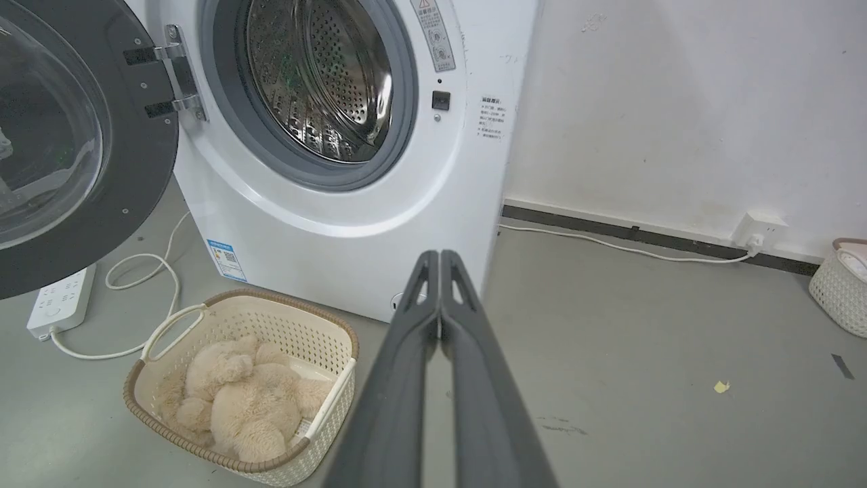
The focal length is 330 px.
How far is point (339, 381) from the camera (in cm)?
44.0
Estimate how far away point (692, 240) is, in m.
0.930
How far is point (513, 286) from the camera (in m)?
0.841
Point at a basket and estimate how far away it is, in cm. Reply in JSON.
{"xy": [242, 312], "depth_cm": 59.8}
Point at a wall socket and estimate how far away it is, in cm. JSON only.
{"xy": [760, 222], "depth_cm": 83.1}
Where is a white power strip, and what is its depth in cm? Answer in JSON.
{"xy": [73, 292], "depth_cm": 72.6}
